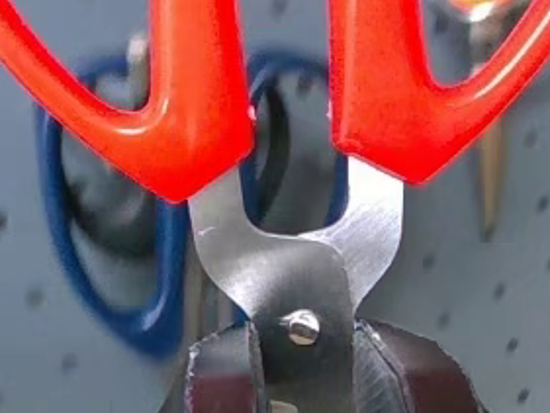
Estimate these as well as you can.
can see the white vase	N
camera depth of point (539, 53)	4 inches
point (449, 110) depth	4 inches
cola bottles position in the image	not found
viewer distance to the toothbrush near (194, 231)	toothbrush not found
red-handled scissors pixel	(368, 59)
